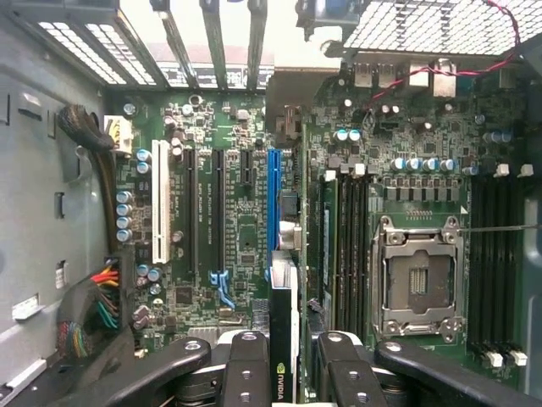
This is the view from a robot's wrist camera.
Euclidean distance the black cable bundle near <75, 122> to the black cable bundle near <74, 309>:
101 mm
